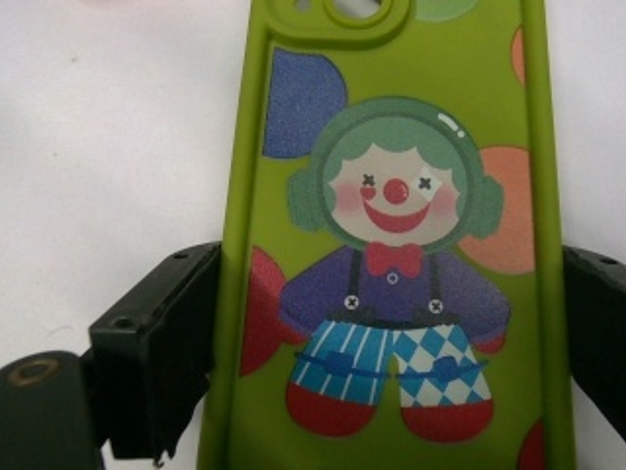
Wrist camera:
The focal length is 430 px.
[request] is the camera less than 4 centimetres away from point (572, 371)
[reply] Nope.
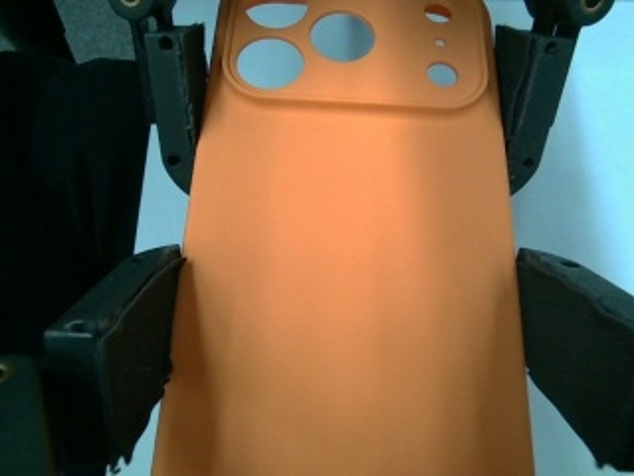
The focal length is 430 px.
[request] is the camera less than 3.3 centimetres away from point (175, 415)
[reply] Nope.
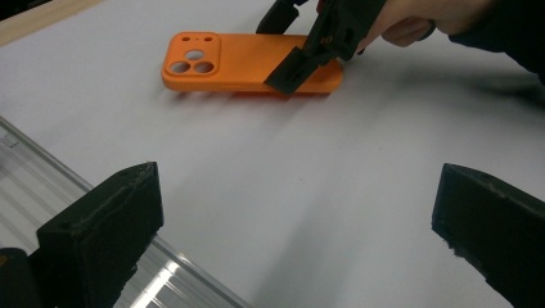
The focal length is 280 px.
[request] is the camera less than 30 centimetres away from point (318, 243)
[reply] Yep.
